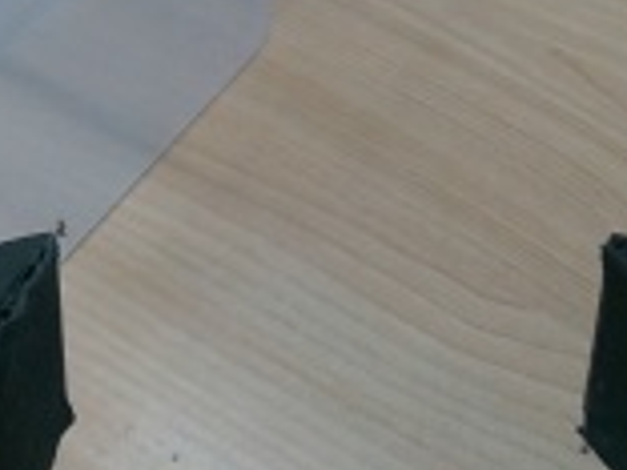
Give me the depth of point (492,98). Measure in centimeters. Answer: 28.6
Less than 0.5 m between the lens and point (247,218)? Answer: Yes.
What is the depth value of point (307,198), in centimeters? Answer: 26.0
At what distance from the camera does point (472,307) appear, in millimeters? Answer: 243
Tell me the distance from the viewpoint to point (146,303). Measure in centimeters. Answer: 23.7
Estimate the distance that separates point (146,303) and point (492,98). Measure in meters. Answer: 0.130
